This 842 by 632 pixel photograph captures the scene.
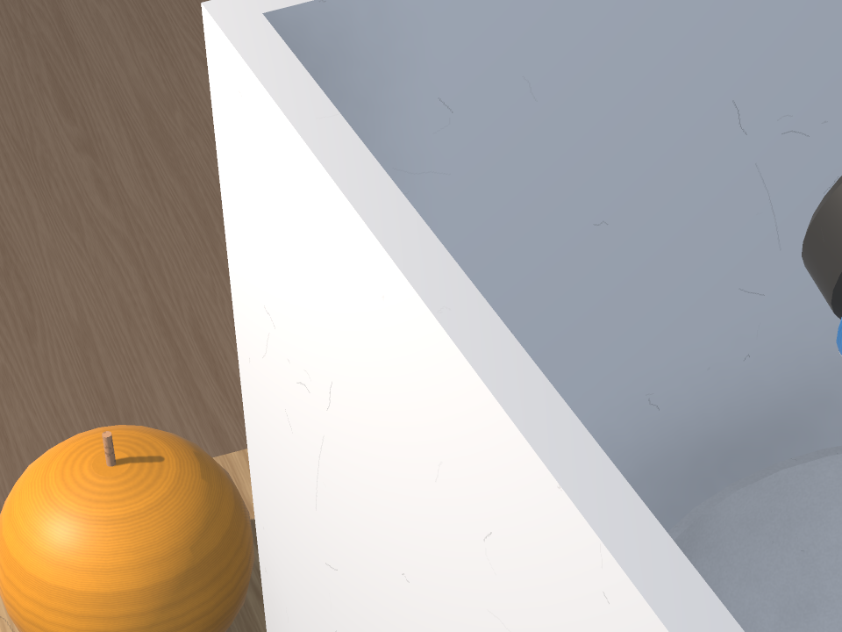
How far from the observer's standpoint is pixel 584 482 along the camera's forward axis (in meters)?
0.362

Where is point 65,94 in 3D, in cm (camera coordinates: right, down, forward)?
(-36.1, -22.5, 233.9)

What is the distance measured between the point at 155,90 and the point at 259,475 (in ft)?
5.962

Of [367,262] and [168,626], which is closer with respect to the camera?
[367,262]

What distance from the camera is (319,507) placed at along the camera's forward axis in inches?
20.05

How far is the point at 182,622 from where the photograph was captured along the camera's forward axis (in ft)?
1.963

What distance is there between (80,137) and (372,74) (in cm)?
181.1

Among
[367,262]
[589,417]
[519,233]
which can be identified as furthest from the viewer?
[589,417]

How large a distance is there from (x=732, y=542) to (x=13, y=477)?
4.444 feet

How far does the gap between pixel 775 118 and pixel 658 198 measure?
1.36 inches

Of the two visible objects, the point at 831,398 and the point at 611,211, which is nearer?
the point at 611,211

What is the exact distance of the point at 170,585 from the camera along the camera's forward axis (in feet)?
1.945

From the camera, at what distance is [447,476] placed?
0.415 meters

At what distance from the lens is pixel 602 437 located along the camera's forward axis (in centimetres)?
59.5

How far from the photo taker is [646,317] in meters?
0.577

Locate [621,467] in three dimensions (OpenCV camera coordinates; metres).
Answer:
(0.053, 0.040, 0.604)

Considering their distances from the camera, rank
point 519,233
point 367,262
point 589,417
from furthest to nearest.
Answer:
point 589,417 > point 519,233 > point 367,262

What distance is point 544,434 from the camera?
0.372 meters

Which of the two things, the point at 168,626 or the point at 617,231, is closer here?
the point at 617,231

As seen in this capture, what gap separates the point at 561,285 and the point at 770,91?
6.8cm

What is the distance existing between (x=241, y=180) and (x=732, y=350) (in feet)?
0.534

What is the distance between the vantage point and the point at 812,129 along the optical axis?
564 mm

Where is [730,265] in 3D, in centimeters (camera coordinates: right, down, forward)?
(7.8, -1.3, 57.9)
